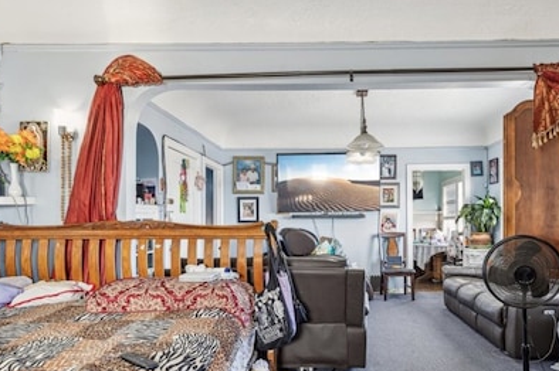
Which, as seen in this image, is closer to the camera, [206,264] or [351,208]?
[206,264]

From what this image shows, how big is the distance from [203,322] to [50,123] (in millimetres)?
2106

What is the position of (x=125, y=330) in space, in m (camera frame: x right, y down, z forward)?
(-0.68, 0.67, 1.63)

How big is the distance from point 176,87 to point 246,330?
6.28 feet

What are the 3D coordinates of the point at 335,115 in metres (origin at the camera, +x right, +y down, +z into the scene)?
(0.83, -0.96, 5.12)

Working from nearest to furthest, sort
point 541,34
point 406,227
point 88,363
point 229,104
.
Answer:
point 88,363
point 541,34
point 229,104
point 406,227

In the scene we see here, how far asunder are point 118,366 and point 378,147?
335cm

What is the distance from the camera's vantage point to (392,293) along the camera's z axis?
17.8 feet

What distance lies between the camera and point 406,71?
2.63 metres

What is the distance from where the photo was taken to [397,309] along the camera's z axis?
4527 millimetres

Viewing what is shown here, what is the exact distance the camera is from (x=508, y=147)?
2.72 meters

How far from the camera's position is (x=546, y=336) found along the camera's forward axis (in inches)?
103

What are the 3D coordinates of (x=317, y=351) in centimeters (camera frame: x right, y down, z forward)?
(29, 127, 254)

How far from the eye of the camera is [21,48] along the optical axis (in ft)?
9.85

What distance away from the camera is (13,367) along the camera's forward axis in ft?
4.07

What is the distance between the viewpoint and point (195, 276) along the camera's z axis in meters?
2.26

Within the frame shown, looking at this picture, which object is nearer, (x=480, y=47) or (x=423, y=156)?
(x=480, y=47)

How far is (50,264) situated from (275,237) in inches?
65.9

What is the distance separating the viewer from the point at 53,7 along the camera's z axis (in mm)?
2724

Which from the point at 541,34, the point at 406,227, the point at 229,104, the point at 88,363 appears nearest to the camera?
the point at 88,363

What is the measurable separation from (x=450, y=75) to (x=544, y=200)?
112 cm

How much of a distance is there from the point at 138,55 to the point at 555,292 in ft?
10.9

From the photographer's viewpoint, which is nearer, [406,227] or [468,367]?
[468,367]
